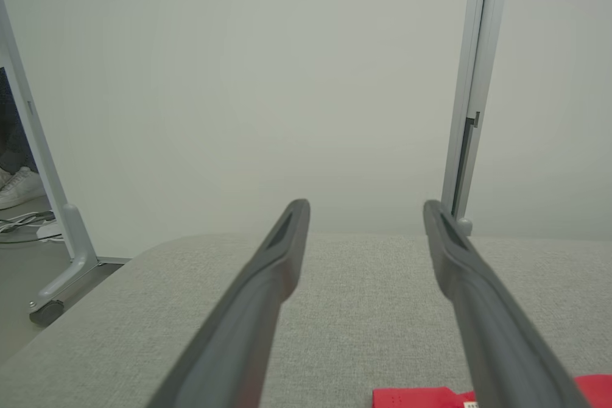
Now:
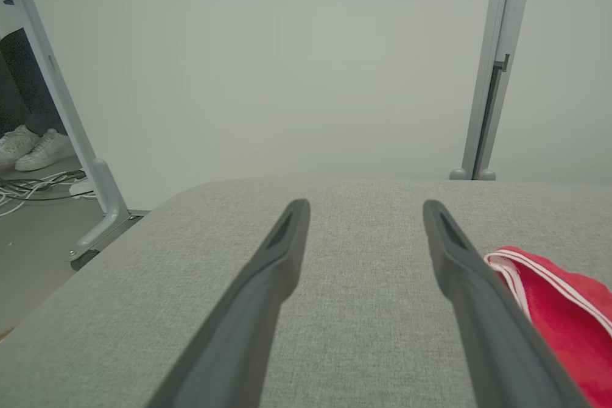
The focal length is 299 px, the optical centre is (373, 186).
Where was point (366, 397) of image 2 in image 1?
out of view
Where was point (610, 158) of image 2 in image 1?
[580, 207]
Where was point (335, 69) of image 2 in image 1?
[316, 123]
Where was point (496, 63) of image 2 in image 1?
[468, 118]
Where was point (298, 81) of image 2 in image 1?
[278, 133]
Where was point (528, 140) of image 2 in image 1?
[502, 190]
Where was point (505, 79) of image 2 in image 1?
[477, 135]
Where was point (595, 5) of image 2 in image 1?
[556, 70]
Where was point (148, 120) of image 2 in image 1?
[125, 166]
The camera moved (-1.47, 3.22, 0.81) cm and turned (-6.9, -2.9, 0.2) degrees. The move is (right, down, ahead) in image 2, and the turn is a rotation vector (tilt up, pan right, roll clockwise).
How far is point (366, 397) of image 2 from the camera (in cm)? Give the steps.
Same point in image 1: out of view, so can't triangulate
Depth ≈ 17.3 cm
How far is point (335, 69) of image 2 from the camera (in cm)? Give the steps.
Same point in image 1: (316, 123)
Lens distortion: small
Corrected for the turn = (316, 123) rotated by (6.9, 2.9, -0.2) degrees = (330, 85)
Parallax in y = 85 − 69 = 16 px
Pixels from centre = 85 − 186 = -101 px
Depth = (focal length × move down − pixels from centre × move ahead) ÷ parallax = (299 × 3.22 − (-101) × 0.81) ÷ 16 = (962.78 − (-81.81)) ÷ 16 = 1044.59 ÷ 16 = 65.3 cm
